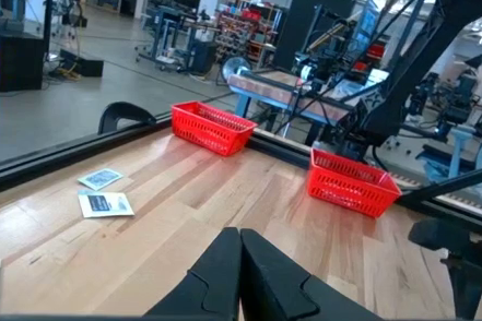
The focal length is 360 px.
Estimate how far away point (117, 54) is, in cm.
486.9
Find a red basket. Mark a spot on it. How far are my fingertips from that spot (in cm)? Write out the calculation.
Where the fingertips would meet: at (244, 248), depth ≈ 11.0 cm
Red basket: at (348, 183), depth ≈ 58.2 cm
Forward = object depth - fingertip depth = 58.2 - 11.0 = 47.2 cm
Right of the fingertips ≈ 21.5 cm
Down from the fingertips ≈ -2.3 cm
Total distance = √(forward² + right² + down²) = √(47.2² + 21.5² + (-2.3)²) = 51.9 cm
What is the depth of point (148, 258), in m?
0.360
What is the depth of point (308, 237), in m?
0.483
